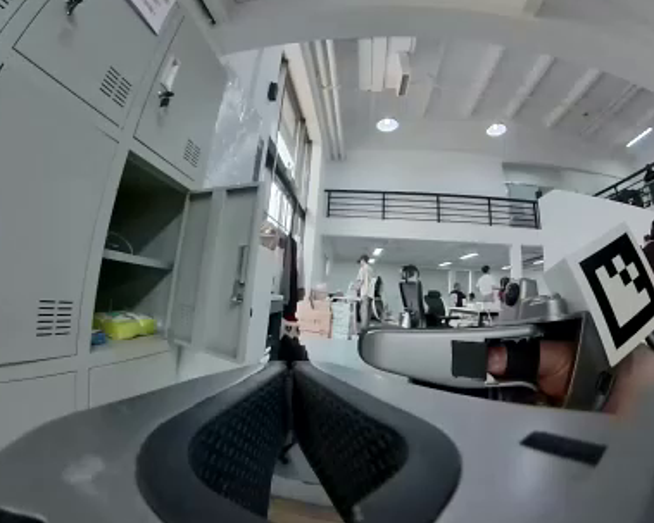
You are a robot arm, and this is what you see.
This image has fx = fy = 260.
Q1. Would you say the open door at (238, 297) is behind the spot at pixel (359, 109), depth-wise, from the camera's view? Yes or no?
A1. no

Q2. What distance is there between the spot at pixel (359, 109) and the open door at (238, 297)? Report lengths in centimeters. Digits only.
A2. 629.4

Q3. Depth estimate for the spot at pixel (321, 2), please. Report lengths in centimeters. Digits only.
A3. 113.1

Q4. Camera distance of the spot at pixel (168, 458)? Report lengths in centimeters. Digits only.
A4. 4.2

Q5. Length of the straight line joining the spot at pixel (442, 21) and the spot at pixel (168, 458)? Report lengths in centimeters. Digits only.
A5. 190.7

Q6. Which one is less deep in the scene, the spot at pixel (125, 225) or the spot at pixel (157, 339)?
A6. spot at pixel (157, 339)

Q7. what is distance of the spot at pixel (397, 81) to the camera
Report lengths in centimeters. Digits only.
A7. 451.7

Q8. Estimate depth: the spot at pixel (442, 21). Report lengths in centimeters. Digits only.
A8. 111.3

